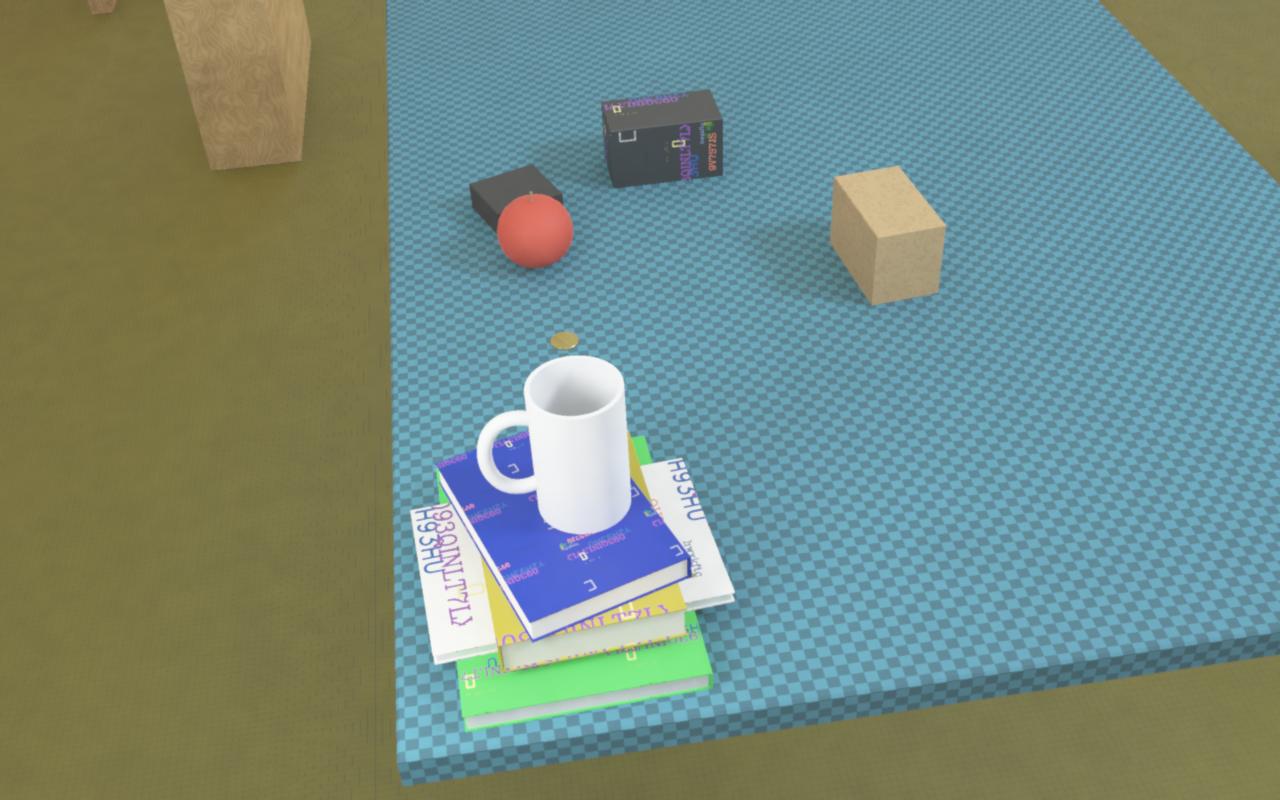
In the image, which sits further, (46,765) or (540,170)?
(46,765)

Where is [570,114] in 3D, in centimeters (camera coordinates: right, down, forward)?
(-7.9, -32.5, 155.2)

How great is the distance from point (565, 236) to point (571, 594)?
1.588ft

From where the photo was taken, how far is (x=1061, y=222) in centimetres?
134.2

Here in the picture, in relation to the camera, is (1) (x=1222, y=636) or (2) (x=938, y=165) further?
(2) (x=938, y=165)

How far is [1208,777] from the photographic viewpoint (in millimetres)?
1822

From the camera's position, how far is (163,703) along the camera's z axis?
1.988m

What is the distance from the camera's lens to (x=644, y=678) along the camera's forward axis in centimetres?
91.4

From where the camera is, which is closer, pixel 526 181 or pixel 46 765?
pixel 526 181

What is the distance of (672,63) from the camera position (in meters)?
1.638

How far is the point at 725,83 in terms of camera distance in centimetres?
159.4

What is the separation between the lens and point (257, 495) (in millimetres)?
2317

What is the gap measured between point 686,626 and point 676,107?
0.656 metres

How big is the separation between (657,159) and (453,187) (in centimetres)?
21.9

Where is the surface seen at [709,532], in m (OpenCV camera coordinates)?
(0.051, 0.097, 1.002)

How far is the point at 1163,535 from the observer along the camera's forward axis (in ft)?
3.335

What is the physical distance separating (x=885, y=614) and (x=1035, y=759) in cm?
101.4
